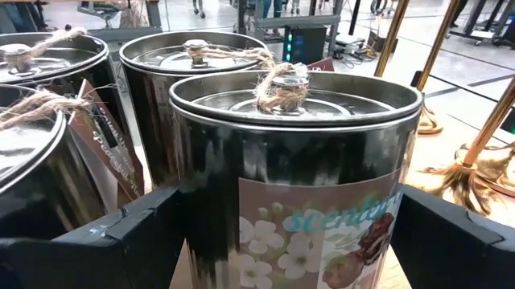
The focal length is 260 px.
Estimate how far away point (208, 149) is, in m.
0.064
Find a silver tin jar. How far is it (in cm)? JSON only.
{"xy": [63, 76], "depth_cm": 10.8}
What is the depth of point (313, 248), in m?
0.067
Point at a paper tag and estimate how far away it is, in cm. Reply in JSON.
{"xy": [315, 229], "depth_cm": 6.5}
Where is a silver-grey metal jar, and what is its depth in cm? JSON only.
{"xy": [272, 164], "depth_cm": 6.0}
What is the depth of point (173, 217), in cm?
8.5
